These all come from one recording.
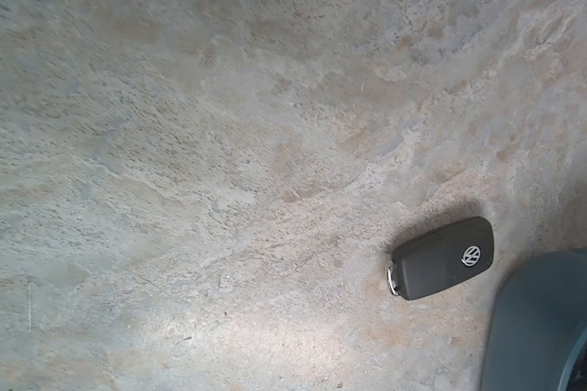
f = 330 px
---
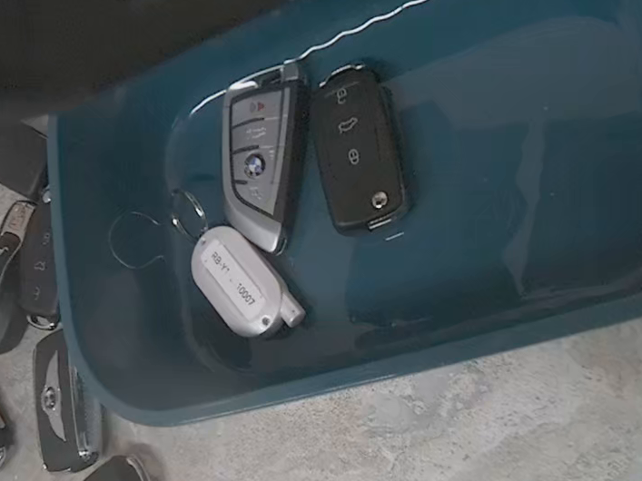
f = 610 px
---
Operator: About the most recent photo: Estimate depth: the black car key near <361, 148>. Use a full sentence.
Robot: The depth of the black car key near <361, 148> is 25.1 cm.
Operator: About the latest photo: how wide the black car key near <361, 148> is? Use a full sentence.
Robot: The true width of the black car key near <361, 148> is 3.4 cm.
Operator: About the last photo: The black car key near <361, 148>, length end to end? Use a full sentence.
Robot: Taking its longest dimension, the black car key near <361, 148> measures about 6.6 cm.
